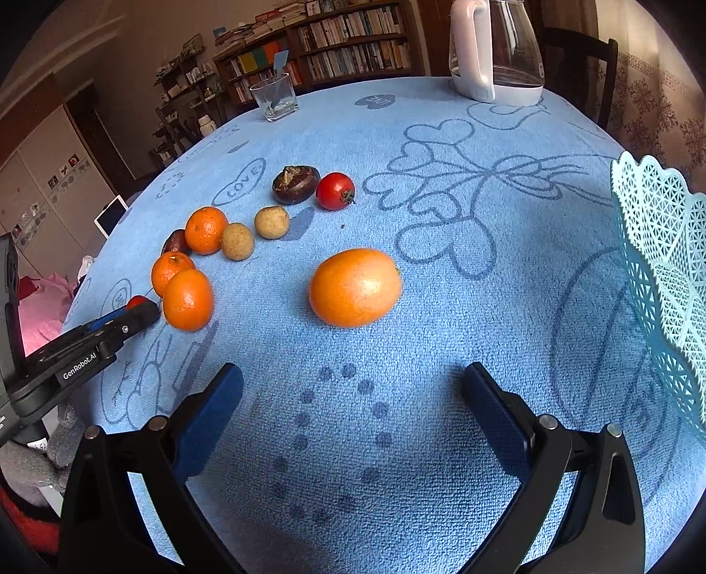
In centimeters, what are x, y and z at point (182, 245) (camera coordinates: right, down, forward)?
(-14.4, -3.8, 19.9)

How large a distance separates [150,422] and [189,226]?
17.6 centimetres

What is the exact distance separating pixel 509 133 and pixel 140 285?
41.0 cm

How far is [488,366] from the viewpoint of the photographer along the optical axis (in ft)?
0.356

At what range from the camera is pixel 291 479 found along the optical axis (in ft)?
0.311

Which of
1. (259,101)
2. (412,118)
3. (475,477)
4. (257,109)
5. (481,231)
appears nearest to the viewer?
(475,477)

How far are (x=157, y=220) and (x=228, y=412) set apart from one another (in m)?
0.317

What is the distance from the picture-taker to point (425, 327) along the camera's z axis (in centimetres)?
12.7

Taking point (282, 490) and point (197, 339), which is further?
point (197, 339)

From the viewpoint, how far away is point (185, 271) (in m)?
0.156

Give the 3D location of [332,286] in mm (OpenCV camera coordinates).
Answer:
(-8, -1, 119)

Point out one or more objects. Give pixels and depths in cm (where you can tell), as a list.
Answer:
- teal lace basket (666, 274)
- lone orange (355, 287): 11.7 cm

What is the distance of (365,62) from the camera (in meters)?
1.355

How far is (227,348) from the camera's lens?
0.148m

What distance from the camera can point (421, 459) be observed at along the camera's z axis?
0.091m

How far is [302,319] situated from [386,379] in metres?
0.058

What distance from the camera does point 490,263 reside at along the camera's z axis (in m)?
0.138

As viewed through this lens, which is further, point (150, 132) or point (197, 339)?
point (150, 132)
